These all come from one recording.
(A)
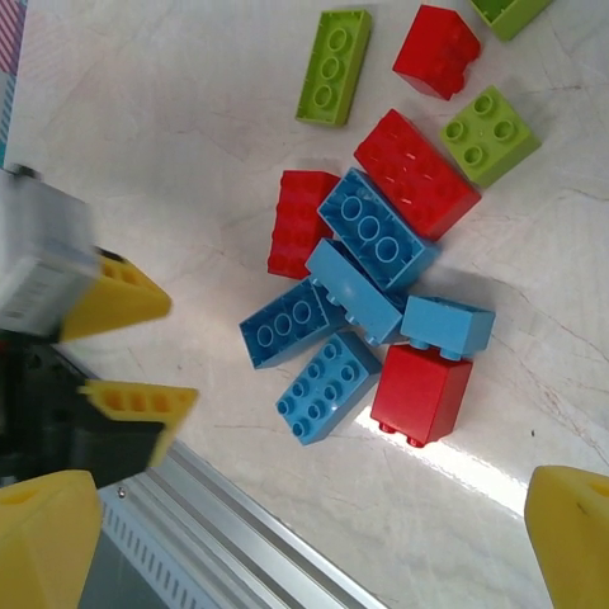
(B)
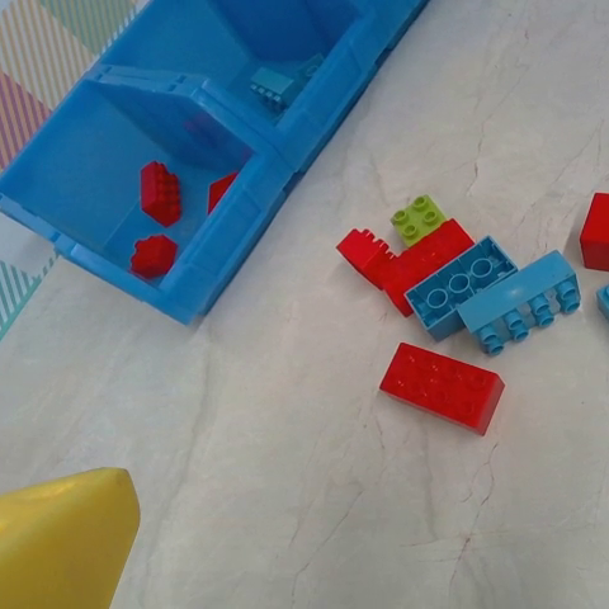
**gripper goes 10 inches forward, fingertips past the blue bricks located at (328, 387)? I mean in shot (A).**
Yes.

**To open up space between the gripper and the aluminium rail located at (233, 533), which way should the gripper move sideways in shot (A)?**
Right.

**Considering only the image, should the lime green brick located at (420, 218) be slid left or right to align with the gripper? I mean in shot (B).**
Left.

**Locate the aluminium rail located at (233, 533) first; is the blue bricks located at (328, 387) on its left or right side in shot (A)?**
Right.

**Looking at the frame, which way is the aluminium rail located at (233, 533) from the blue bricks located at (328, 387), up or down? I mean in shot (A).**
Down.

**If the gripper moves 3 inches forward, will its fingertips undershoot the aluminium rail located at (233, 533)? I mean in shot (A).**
Yes.

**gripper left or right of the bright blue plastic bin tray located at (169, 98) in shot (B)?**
Right.

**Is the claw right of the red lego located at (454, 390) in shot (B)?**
No.

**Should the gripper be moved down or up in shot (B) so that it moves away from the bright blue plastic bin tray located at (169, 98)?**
Down.

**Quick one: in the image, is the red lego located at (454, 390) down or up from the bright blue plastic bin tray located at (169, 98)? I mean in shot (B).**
Down.

